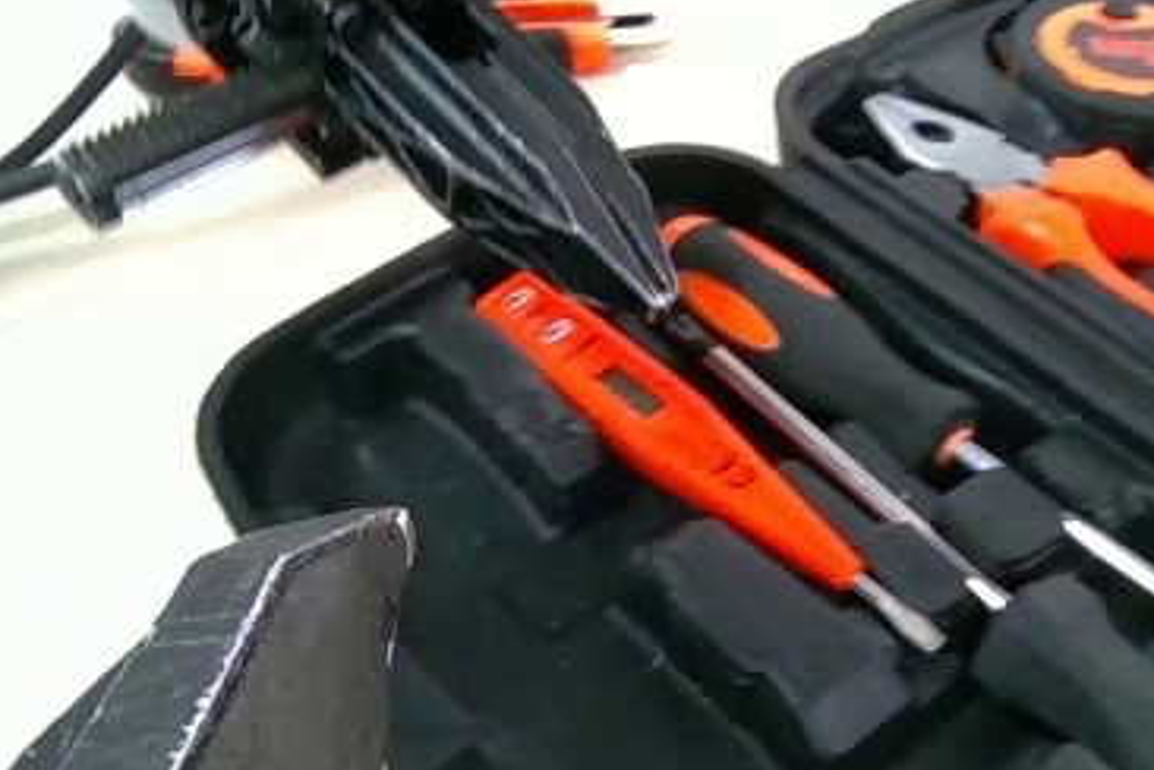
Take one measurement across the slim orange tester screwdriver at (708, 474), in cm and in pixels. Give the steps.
Real span ≈ 1.5 cm
Endpoints: (687, 496), (743, 440)
Span in pixels = √((743 − 687)² + (496 − 440)²) = 79 px
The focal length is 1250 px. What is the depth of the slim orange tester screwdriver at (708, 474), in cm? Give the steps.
Depth = focal length × real span / span in pixels = 1250 × 1.5 / 79 = 23.7 cm
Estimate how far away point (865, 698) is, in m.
0.20
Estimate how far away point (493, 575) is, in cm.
23.8
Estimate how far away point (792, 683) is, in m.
0.20
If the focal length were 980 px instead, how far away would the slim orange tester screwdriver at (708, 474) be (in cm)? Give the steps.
Depth = focal length × real span / span in pixels = 980 × 1.5 / 79 = 18.6 cm
